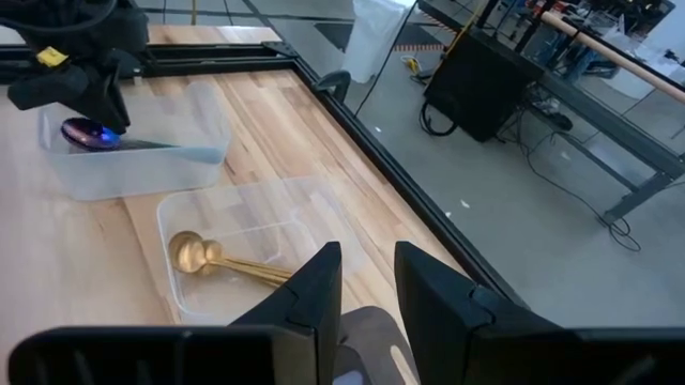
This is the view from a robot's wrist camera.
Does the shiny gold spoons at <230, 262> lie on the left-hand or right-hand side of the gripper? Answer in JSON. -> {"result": "left"}
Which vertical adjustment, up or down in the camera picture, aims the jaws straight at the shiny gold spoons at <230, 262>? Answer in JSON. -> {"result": "down"}
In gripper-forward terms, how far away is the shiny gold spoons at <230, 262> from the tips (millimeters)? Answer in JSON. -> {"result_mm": 255}
